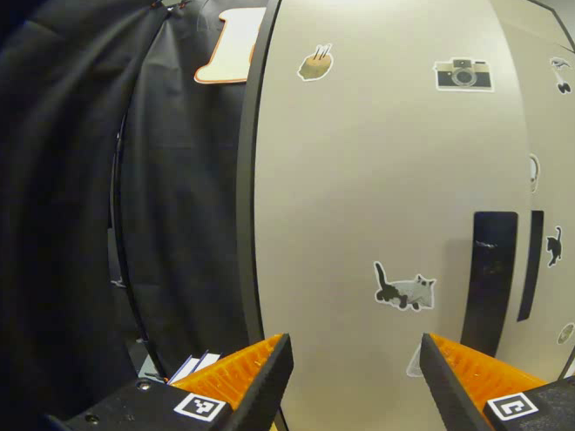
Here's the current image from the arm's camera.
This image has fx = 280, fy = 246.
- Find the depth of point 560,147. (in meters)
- 0.200 m.
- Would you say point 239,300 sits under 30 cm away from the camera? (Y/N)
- N.
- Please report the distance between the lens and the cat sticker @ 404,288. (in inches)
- 8.9 in.
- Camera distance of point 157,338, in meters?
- 0.622 m.
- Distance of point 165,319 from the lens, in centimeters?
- 62.5 cm.
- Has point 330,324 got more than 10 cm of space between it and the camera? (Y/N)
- Y.
